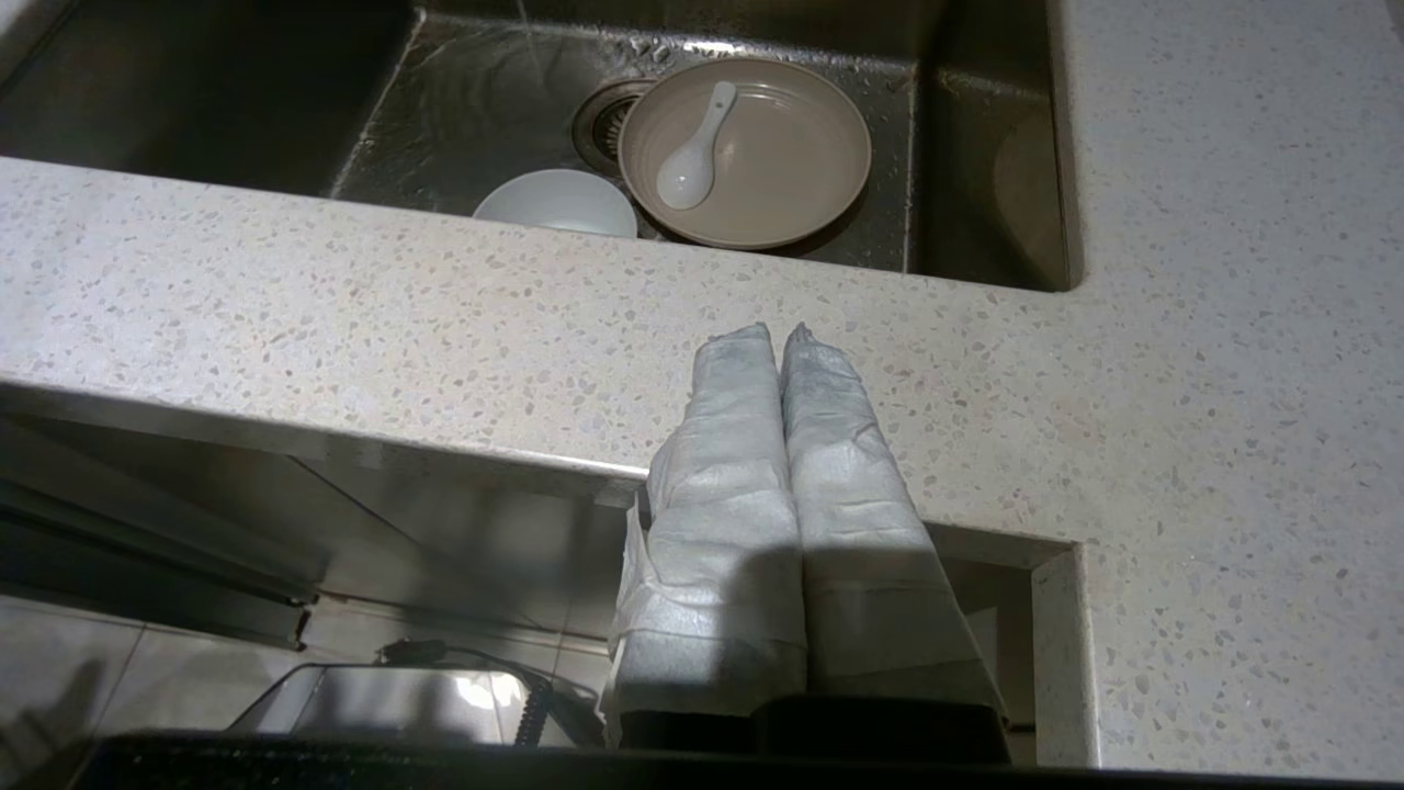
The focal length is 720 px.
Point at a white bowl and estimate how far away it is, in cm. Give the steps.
Pixel: (553, 199)
Endpoints: (494, 190), (632, 207)
Apparent span = √((632 − 494)² + (207 − 190)²) = 139 px
Real span ≈ 10.8 cm
Depth = focal length × real span ÷ apparent span = 720 × 10.8 ÷ 139 = 55.9 cm
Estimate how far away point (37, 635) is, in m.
1.047
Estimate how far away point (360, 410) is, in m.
0.266
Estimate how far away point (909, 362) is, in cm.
27.4
